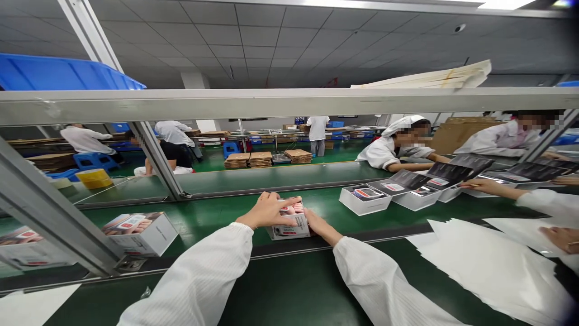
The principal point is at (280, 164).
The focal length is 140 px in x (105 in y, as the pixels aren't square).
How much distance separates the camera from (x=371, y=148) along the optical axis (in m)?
1.128

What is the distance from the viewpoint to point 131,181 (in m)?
0.985

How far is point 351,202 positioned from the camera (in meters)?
0.558

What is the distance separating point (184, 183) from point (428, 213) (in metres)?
1.814

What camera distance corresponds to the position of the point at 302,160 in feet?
10.222

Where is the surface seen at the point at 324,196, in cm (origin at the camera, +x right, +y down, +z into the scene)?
(21.9, 21.2, 70.5)

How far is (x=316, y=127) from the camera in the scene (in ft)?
10.863

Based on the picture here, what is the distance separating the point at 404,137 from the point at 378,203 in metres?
0.819

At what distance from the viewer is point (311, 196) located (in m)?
0.708

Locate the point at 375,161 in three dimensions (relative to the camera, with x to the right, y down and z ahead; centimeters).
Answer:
(66.6, -2.4, 99.8)

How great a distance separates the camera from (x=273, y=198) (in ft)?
1.324

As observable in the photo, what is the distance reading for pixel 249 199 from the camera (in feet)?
2.017

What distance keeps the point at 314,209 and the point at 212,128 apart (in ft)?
18.952

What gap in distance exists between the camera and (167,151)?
162.1cm

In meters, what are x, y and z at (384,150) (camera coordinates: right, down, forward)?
(0.740, -0.122, 1.007)
